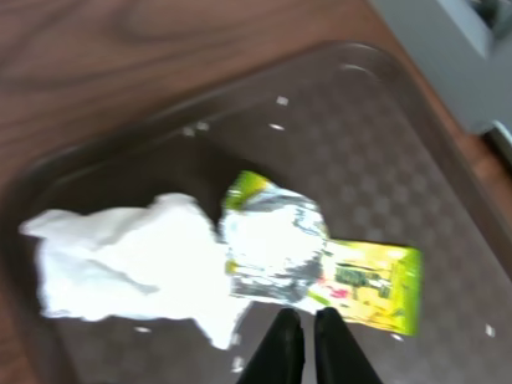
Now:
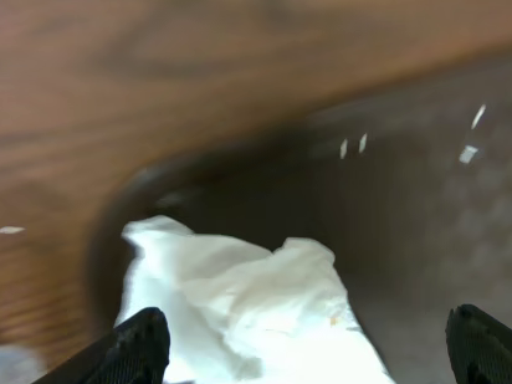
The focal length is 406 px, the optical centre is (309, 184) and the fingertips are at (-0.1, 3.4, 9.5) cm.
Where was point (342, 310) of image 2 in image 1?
[207, 233]
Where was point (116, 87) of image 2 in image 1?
out of view
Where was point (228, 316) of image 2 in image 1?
[125, 261]
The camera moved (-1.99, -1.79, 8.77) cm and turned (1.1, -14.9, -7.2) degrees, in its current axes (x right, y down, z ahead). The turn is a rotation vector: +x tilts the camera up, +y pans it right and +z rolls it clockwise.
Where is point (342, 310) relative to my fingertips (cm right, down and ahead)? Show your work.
Match in image 1: (207, 233)
Lens distortion: small
With the camera's turn undone = (207, 233) rotated by (-1.1, 14.9, 7.2) degrees = (309, 233)
Shift in y = 233 - 310 = -77 px
Pixels from centre = 233 - 184 = 49 px
Depth = (focal length * move down - pixels from centre * move ahead) / shift = (406 * (-1.79) - 49 * 8.77) / (-77) = (-726.74 - 429.73) / (-77) = -1156.47 / (-77) = 15.0 cm
Right of the camera = (x - centre x) * depth / focal length = (342 - 309) * 15.0 / 406 = 1.2 cm
Down from the camera = (y - centre y) * depth / focal length = (310 - 184) * 15.0 / 406 = 4.7 cm
Offset = (right, down, depth) - fingertips = (1.2, 4.7, 15.0) - (-0.1, 3.4, 9.5) = (1.3, 1.3, 5.5) cm
Would closing now pinch that exact spot? no
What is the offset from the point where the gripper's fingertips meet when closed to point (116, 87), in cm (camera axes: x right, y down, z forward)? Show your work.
Match in image 1: out of view, so can't triangulate
Depth ~ 21.3 cm
Right of the camera = (x - centre x) * depth / focal length = (116 - 309) * 21.3 / 406 = -10.1 cm
Down from the camera = (y - centre y) * depth / focal length = (87 - 184) * 21.3 / 406 = -5.1 cm
Offset = (right, down, depth) - fingertips = (-10.1, -5.1, 21.3) - (-0.1, 3.4, 9.5) = (-10.0, -8.5, 11.8) cm
Would closing now pinch that exact spot? no
